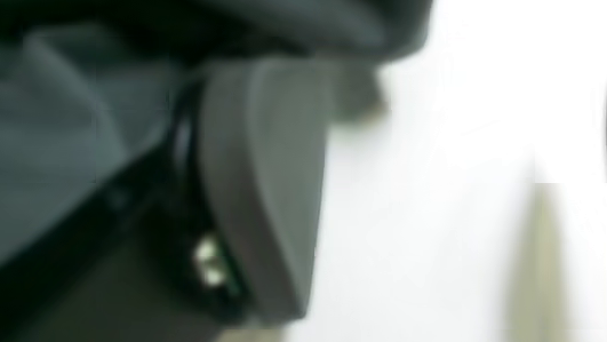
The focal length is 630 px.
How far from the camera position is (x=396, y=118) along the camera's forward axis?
5.49 inches

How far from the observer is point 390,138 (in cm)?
14.0

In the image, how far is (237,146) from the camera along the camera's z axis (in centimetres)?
8.7

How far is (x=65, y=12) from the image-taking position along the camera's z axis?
137mm
